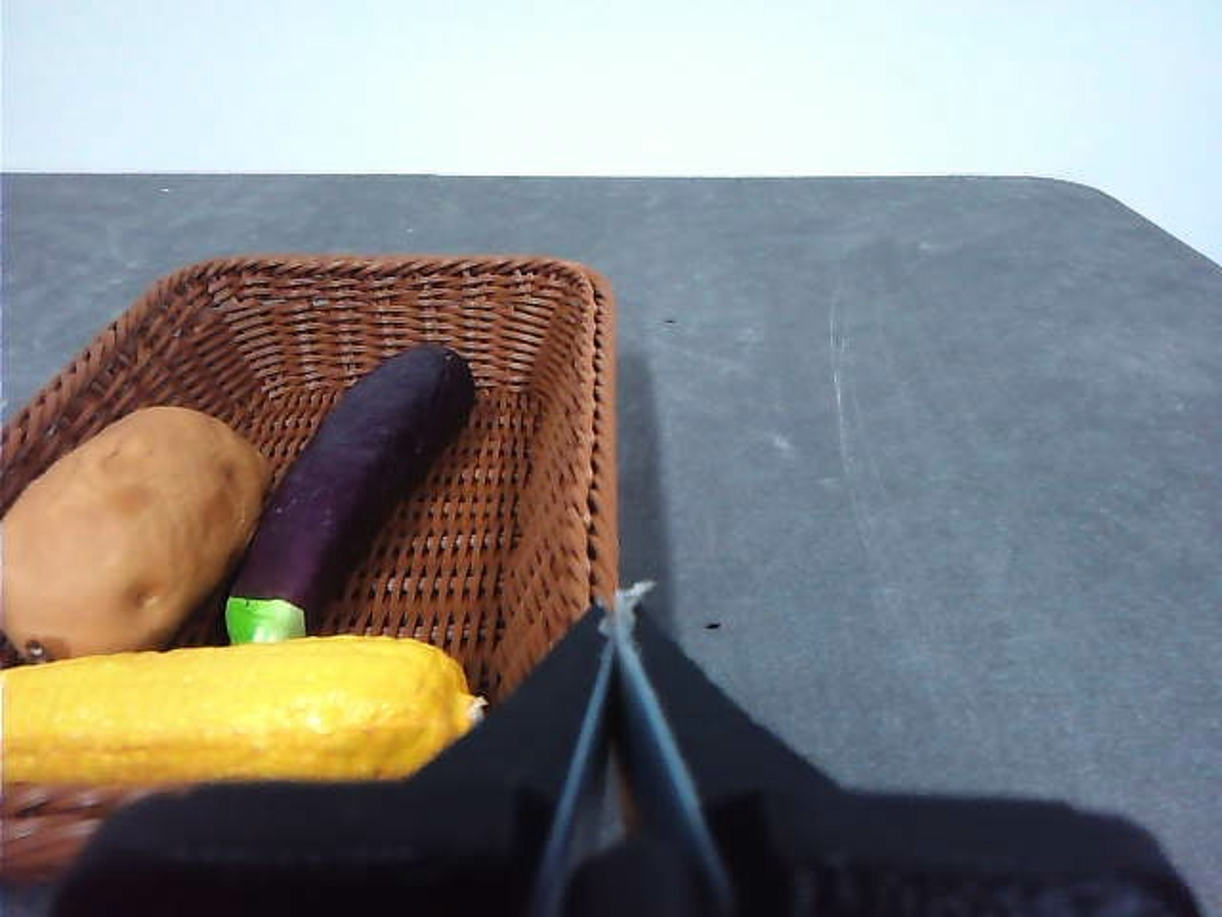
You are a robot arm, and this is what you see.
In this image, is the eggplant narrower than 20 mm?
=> no
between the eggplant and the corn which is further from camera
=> the eggplant
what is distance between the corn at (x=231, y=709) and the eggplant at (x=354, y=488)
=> 103 mm
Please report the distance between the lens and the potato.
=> 230 mm
